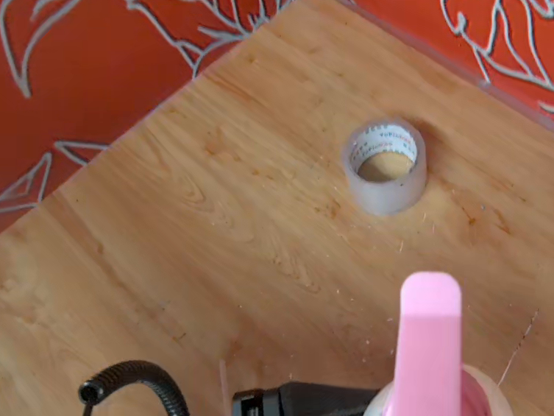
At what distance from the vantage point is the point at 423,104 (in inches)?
24.70

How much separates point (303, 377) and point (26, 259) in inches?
14.26

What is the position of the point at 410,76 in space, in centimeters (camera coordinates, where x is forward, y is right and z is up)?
(66.0, 17.8, 16.1)

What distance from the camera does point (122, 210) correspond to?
673 mm

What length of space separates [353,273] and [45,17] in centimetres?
44.1

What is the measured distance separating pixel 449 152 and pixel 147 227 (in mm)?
364

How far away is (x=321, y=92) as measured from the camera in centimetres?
68.8

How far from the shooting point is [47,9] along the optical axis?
2.253 ft

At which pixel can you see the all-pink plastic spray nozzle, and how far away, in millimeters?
(427, 387), 90 millimeters

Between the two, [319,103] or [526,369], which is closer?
[526,369]

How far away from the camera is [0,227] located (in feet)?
2.534

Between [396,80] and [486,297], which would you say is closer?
[486,297]

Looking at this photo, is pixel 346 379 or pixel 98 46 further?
pixel 98 46

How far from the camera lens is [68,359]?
58.3 centimetres

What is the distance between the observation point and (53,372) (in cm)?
58.1

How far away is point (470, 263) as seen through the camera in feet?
1.621

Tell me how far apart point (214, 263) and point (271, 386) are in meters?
0.155

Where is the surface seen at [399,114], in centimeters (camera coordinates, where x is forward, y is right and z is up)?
(63.0, 15.7, 11.0)
